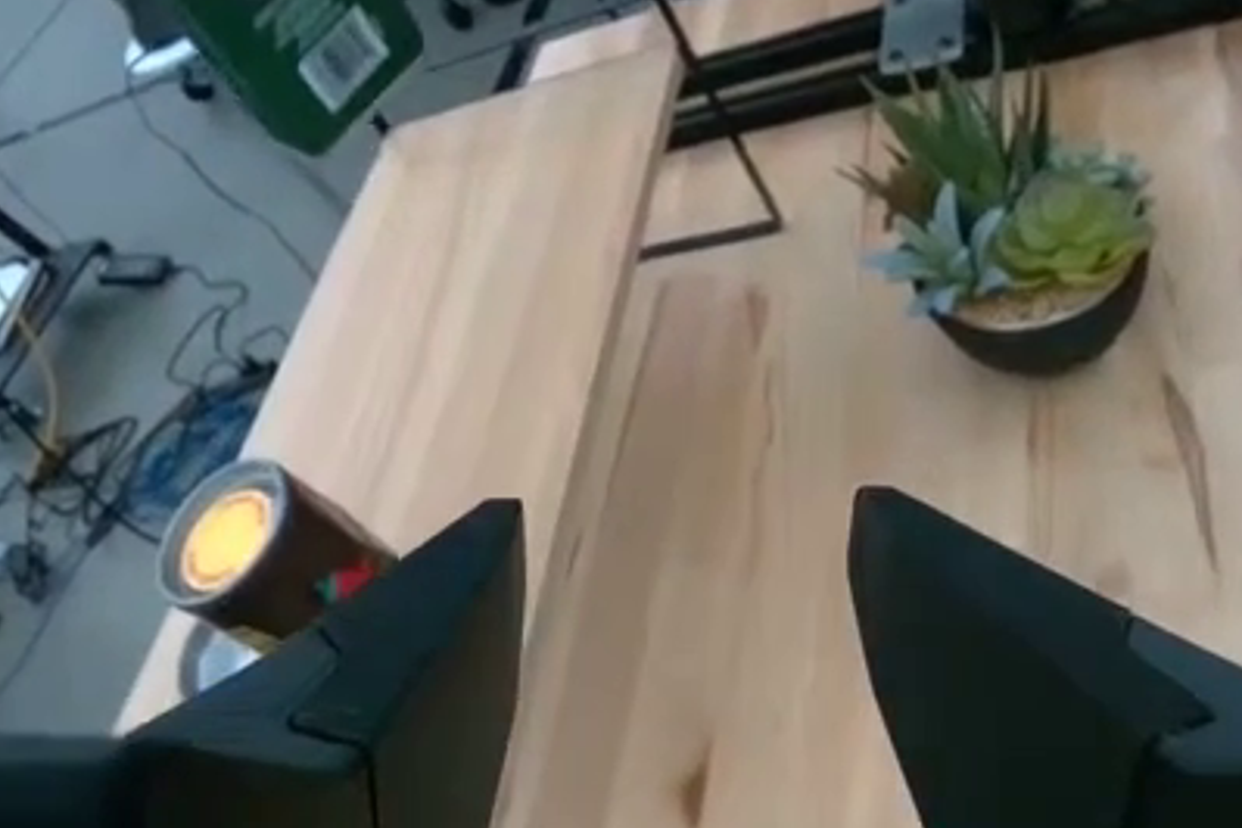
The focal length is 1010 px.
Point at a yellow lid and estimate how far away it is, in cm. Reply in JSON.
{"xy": [228, 536], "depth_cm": 29.0}
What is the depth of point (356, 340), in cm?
50.2
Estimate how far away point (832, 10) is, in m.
0.726
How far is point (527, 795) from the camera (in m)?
0.477
